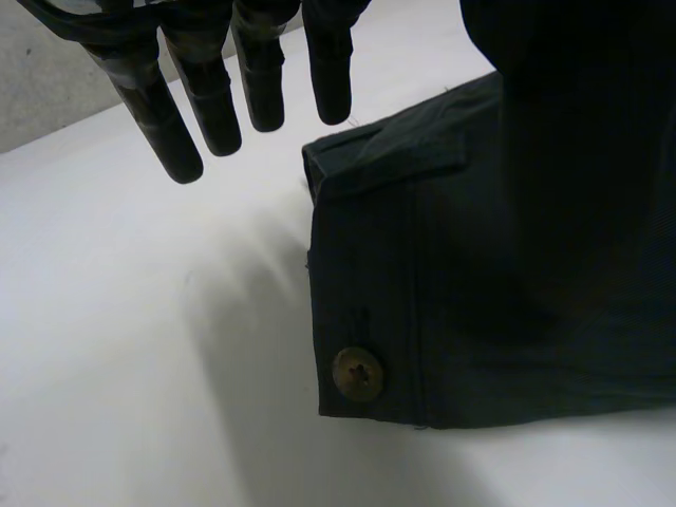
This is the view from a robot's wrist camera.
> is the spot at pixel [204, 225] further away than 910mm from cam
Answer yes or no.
No
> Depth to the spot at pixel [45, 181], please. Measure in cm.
49.7
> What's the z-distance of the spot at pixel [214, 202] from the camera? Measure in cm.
39.2
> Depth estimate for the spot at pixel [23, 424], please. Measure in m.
0.276
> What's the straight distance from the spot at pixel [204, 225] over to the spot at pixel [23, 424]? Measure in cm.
19.3
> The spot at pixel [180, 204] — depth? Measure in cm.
40.4
